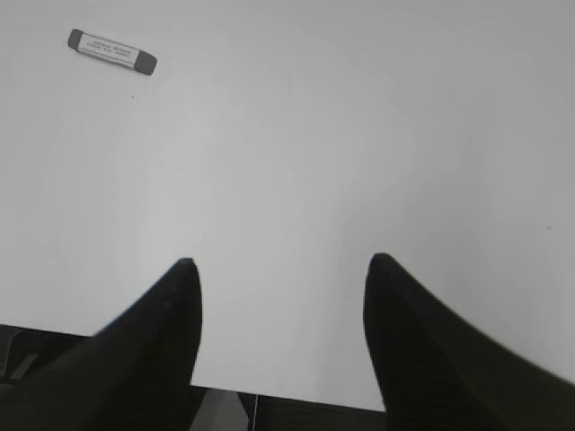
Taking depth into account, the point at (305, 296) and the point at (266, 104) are 151 mm apart.
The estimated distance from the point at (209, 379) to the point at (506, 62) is 333 mm.
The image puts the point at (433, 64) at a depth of 347 mm.
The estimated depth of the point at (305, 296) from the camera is 335 mm.
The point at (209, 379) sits 331 mm from the camera.
